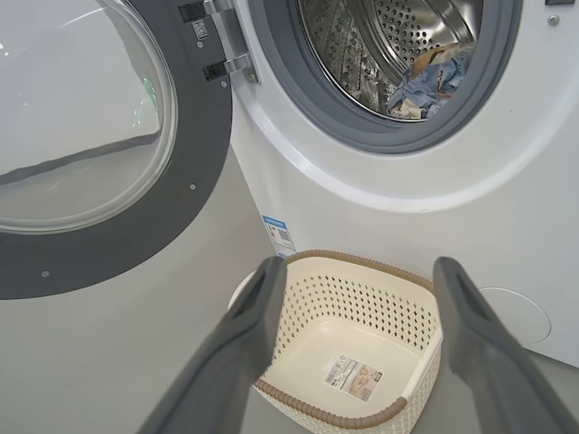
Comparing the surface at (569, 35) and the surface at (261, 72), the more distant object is the surface at (261, 72).
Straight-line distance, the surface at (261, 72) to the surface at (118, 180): 8.7 inches.
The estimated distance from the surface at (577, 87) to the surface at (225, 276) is 27.1 inches.
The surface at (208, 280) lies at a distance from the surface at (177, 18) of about 20.4 inches.
